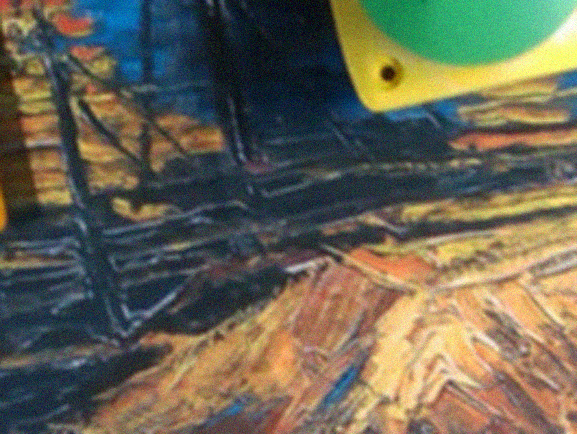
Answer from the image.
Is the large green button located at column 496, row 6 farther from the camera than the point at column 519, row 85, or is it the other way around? The point at column 519, row 85 is further.
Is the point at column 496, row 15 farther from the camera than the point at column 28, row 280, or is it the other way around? The point at column 28, row 280 is deeper.
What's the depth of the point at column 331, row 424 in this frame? The point at column 331, row 424 sits about 387 millimeters away.
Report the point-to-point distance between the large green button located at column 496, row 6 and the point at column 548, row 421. Straight line: 153 millimeters.
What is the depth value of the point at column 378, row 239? It's about 379 millimeters away.
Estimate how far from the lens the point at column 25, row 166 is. 390 millimeters from the camera.
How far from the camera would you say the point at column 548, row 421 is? 377 millimeters, roughly.
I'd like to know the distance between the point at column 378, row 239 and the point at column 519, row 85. roughly 64 millimeters
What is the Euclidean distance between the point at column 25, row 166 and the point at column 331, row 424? About 124 millimeters apart.
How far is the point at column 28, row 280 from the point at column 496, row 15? approx 184 millimeters
